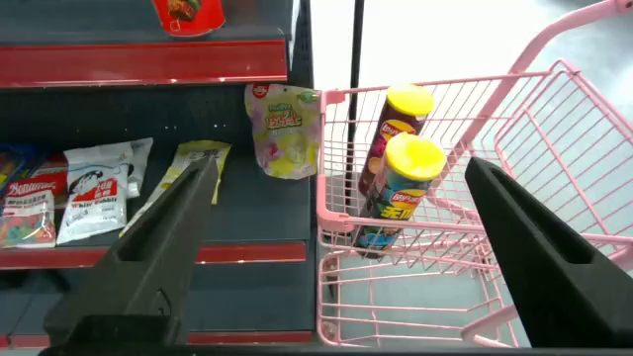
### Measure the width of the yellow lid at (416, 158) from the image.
2.6 in

